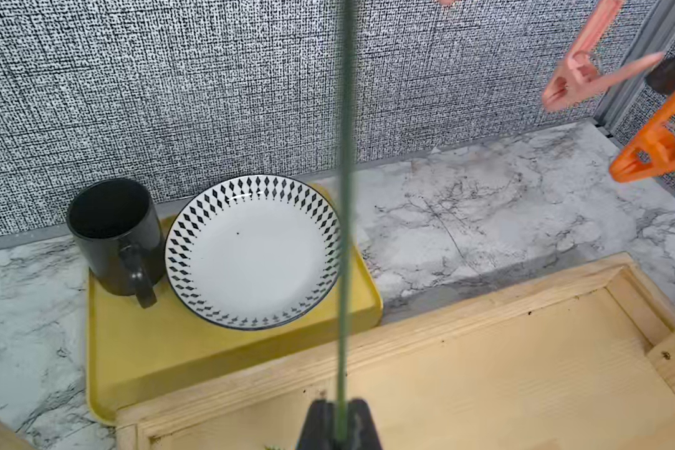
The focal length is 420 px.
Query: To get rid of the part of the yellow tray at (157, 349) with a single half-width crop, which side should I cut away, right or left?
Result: left
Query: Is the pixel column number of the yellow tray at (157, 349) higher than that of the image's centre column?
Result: no
